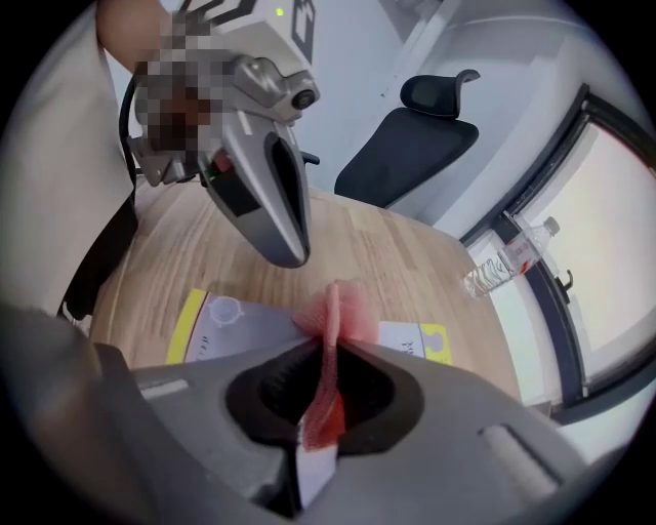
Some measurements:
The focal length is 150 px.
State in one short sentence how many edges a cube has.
A cube has 12 edges.
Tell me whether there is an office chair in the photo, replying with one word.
Yes
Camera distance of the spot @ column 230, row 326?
9.5 cm
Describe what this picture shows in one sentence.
A gripper in the foreground holds a soft pinkish-red item over a wooden table, with a second grey gripper device at the upper left, a black office chair behind the table and a clear plastic bottle to the right.
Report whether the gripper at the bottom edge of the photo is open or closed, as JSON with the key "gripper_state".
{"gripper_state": "closed"}
